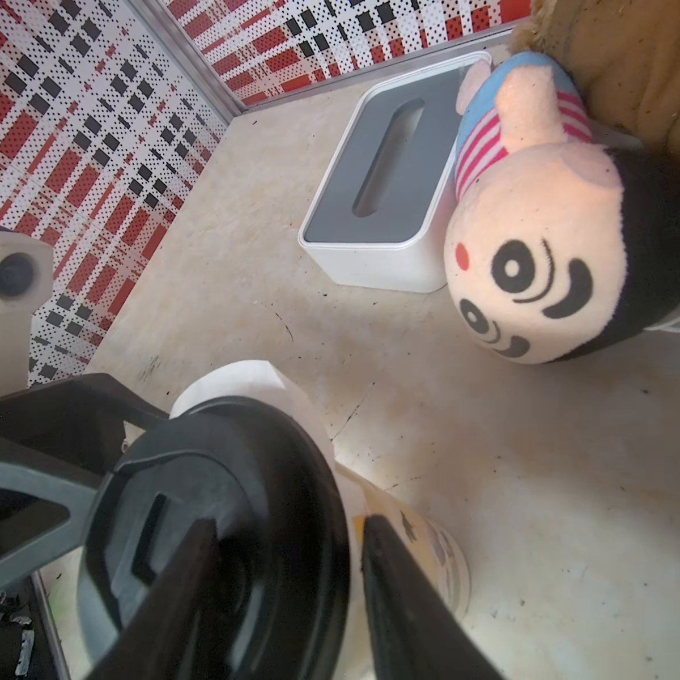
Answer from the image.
how far to strafe and how far to raise or lower to aim at the black lid at pixel (232,466)
In cm, please.
=> 1.5 cm to the left and 1.2 cm up
How far ahead along the tool axis is the black lid at pixel (232,466) from the TCP? In cm, please.
=> approximately 1.4 cm
